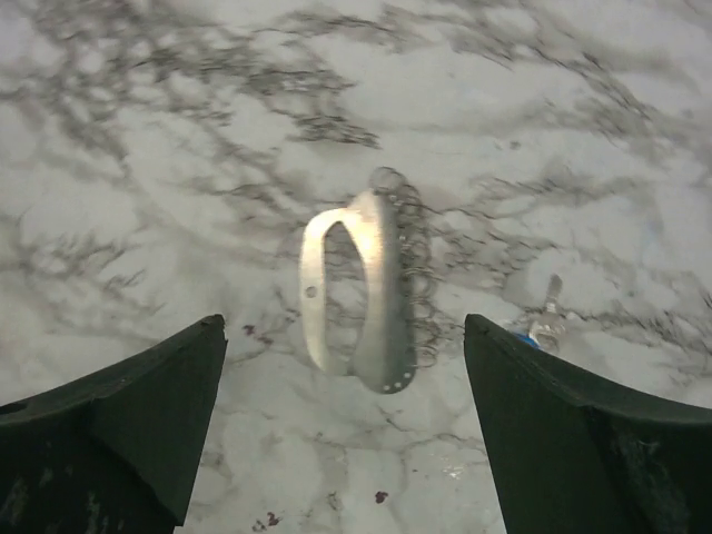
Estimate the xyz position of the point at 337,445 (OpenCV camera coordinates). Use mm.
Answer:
(-16, 126, 312)

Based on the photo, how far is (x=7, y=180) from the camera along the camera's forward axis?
1.172 ft

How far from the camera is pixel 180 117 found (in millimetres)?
353

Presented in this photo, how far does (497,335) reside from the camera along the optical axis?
0.119 meters

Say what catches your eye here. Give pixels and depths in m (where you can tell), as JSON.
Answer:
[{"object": "keyring", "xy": [384, 295]}, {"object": "likely key", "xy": [545, 312], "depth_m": 0.313}]

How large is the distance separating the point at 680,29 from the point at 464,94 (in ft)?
0.568

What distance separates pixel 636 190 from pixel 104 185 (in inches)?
16.31

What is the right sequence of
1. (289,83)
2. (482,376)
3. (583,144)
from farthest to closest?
(289,83) → (583,144) → (482,376)

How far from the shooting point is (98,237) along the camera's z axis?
1.132 feet

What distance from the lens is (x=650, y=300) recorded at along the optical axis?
0.309 m

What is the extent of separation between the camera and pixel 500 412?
0.363 feet

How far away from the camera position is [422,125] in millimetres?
338

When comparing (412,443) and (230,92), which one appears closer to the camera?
(412,443)

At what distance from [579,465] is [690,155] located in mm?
347

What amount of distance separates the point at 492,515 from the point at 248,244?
0.860ft

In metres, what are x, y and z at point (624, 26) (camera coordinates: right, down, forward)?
(0.208, -0.191, 0.337)

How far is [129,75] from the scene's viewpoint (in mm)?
361
